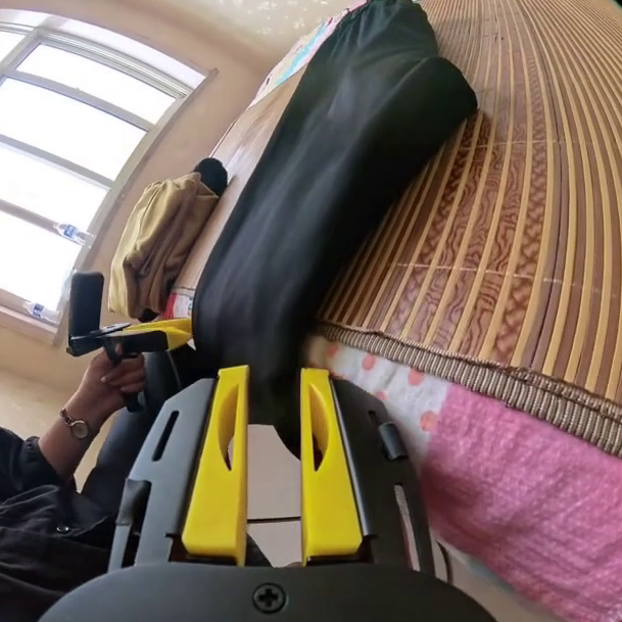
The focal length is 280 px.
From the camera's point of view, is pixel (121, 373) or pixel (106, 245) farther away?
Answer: pixel (106, 245)
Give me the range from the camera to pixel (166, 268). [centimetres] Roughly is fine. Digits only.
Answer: 53
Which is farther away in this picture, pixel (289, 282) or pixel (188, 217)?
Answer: pixel (188, 217)
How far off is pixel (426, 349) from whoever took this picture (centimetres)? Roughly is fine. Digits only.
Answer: 12
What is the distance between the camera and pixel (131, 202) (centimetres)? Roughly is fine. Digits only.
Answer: 138
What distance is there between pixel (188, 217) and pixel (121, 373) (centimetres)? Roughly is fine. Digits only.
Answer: 36
